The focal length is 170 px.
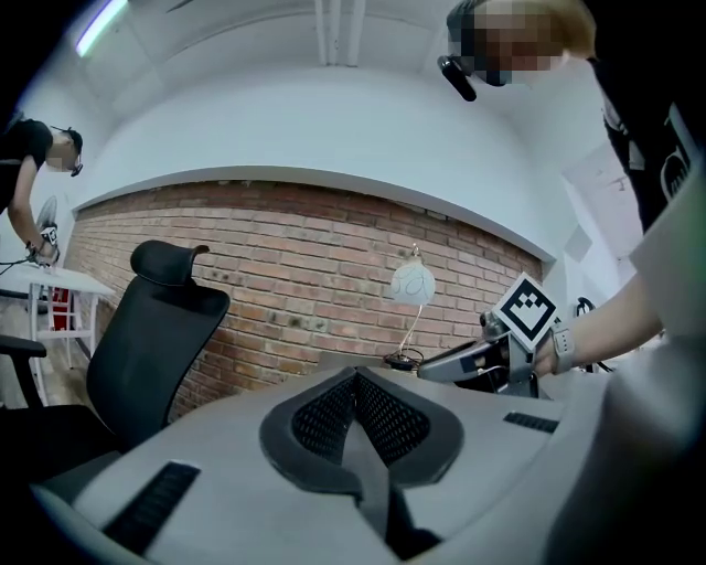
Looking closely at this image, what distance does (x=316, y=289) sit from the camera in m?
0.652

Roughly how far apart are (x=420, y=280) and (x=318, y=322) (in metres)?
0.411

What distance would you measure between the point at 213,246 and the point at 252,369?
0.575m

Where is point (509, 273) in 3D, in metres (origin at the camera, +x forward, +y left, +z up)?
(0.774, -0.918, 0.061)

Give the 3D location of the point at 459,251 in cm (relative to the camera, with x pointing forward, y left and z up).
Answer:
(74.9, -53.1, 16.3)

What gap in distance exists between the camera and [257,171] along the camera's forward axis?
590mm

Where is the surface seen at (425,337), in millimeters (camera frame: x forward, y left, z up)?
(673, -310, -234)

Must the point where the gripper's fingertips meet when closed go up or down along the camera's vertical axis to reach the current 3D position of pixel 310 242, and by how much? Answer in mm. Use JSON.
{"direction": "up", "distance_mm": 227}

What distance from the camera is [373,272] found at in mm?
687

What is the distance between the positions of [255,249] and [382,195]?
1.963 feet

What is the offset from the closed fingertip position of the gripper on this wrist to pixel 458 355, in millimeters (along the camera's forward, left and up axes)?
(66, -121, -36)

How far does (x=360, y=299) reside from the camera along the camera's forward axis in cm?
66.5

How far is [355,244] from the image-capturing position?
0.695m

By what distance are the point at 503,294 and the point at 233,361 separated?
4.548ft

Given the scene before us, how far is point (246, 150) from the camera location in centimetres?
56.4

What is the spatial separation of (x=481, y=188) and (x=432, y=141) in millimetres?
344

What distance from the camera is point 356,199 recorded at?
724 millimetres

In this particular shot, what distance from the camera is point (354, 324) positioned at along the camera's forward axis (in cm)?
64.9

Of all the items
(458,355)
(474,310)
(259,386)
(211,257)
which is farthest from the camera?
(474,310)

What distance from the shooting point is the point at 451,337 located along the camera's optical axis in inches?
26.98

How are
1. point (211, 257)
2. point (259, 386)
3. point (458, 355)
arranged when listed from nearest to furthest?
point (458, 355) → point (259, 386) → point (211, 257)

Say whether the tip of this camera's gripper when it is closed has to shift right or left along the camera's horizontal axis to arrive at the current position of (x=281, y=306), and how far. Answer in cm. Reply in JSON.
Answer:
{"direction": "left", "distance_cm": 29.4}

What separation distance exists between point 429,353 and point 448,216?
0.684 metres

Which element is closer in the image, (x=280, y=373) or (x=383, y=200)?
(x=280, y=373)

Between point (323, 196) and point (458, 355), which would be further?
point (323, 196)

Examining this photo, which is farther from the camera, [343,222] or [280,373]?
[343,222]

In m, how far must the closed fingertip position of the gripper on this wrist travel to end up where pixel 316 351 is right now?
0.573
